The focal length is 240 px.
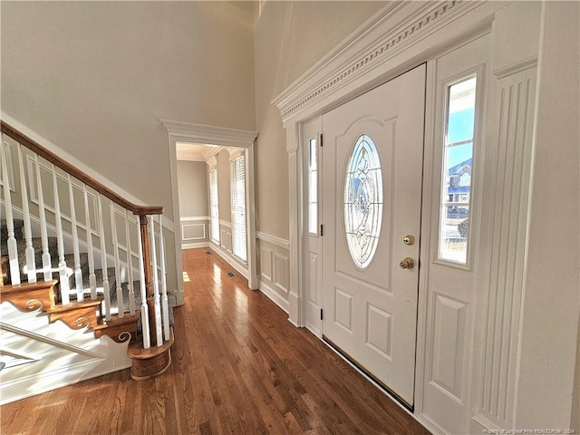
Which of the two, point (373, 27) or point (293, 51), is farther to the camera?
point (293, 51)

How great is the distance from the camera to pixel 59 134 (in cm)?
246

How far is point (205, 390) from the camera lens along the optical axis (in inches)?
65.9

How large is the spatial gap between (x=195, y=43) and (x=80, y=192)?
222cm

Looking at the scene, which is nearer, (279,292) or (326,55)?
(326,55)

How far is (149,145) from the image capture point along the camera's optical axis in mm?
2828

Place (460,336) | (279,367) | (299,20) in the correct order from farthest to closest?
(299,20) → (279,367) → (460,336)

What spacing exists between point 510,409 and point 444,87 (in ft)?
4.86

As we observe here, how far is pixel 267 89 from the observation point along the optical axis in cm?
297

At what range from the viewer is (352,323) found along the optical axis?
1.91 meters

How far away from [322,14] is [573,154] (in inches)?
78.2

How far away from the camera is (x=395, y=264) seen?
152cm

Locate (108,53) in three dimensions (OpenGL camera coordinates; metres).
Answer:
(-1.99, 1.79, -2.61)

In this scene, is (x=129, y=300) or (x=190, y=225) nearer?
(x=129, y=300)

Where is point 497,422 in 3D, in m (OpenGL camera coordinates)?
(0.92, -0.91, -1.05)

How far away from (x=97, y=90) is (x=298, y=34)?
223 cm

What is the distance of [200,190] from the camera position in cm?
645

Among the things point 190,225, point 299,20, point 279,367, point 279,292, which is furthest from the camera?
point 190,225

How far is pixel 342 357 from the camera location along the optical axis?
1984 mm

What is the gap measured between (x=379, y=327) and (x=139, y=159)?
9.94ft

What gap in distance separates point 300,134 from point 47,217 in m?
2.70

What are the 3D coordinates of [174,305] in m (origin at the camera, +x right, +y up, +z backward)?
(-1.45, -1.11, -2.98)

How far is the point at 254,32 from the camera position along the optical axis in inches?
127
